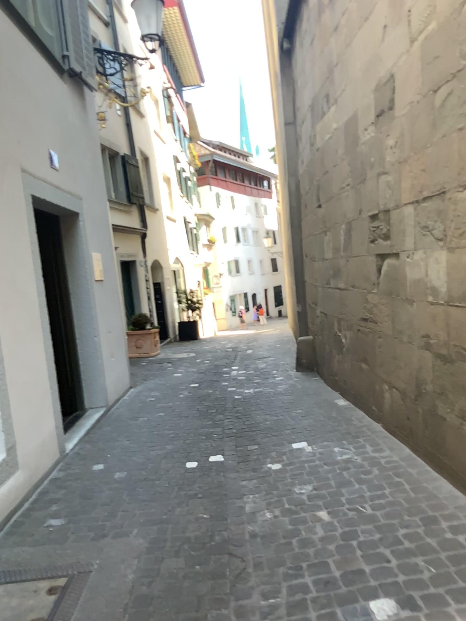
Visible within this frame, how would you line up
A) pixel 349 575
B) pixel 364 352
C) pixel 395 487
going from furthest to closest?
pixel 364 352 > pixel 395 487 > pixel 349 575

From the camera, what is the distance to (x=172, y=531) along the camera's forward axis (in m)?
2.75

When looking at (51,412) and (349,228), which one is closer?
(51,412)

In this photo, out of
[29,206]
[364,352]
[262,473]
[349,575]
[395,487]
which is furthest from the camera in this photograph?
[364,352]

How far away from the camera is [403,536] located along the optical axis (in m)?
2.43

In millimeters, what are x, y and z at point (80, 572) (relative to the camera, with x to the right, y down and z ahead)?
(-717, 1230, 2408)

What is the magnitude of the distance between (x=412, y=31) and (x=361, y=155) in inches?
43.5

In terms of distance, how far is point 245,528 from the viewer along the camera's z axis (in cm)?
271

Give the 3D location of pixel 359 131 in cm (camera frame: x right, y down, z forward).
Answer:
(98, -139, 405)

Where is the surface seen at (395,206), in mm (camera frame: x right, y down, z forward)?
(1069, -678, 3418)

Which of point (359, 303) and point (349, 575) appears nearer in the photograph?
point (349, 575)

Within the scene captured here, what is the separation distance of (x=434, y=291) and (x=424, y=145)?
832mm

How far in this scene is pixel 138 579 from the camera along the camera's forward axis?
232 cm

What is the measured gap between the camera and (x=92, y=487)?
3.44 meters

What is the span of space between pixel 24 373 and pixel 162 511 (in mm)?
1355

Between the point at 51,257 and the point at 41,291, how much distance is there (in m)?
1.08

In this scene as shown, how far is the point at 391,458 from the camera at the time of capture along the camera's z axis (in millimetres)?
3387

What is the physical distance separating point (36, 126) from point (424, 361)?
3557mm

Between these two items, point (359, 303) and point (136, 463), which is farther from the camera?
point (359, 303)

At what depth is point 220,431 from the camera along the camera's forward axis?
4.50m

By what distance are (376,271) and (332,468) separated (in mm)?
1485

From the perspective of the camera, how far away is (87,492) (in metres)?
3.37

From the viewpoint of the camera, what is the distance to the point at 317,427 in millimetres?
4293
